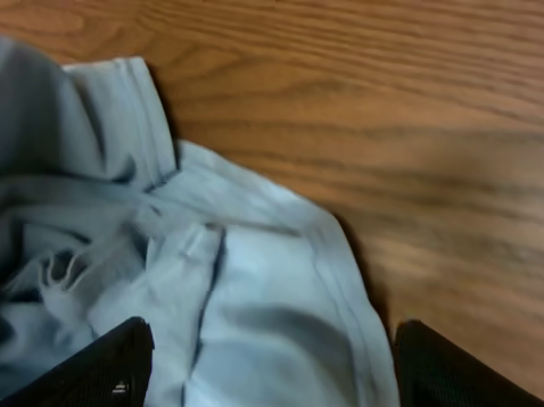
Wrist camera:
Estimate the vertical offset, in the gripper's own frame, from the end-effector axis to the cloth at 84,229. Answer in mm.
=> It's 23 mm down.
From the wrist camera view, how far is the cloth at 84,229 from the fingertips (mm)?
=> 144 mm away.
